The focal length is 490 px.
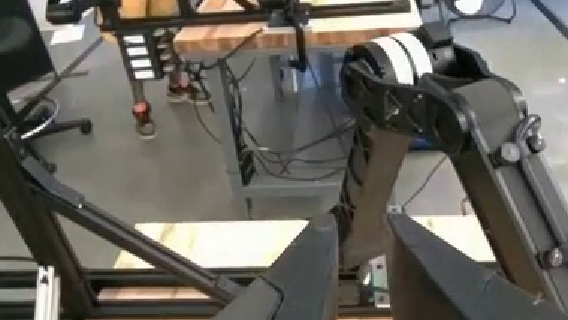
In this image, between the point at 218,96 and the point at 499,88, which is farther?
the point at 218,96

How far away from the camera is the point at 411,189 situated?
2104mm

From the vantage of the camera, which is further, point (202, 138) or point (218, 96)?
point (202, 138)

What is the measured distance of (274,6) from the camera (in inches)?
53.39

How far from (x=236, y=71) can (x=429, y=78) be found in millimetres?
2499

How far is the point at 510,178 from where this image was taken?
0.272 m

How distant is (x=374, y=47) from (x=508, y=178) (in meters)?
0.133

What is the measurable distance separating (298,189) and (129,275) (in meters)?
1.166

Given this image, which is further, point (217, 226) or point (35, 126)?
point (35, 126)

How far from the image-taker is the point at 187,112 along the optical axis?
2.849 metres

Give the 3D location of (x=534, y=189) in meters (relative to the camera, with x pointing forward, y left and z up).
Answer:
(0.271, -0.146, -0.017)

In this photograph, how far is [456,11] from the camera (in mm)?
3504

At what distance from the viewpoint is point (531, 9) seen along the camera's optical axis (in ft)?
12.258

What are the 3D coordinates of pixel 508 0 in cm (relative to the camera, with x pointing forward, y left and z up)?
(396.0, -191.1, 135.2)

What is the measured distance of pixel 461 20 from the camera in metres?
3.685

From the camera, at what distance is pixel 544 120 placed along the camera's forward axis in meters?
2.442

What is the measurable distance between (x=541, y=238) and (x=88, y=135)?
109.85 inches

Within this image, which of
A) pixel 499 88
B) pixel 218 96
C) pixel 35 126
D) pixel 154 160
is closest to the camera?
pixel 499 88

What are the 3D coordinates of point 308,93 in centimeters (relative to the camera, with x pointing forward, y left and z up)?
(262.2, -13.8, 35.9)

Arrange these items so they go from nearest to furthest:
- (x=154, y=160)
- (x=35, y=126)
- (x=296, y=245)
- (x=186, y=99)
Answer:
(x=296, y=245) → (x=154, y=160) → (x=35, y=126) → (x=186, y=99)

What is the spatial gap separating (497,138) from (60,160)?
8.678 ft

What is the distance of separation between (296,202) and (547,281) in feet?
5.583

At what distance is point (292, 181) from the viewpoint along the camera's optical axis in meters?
1.899
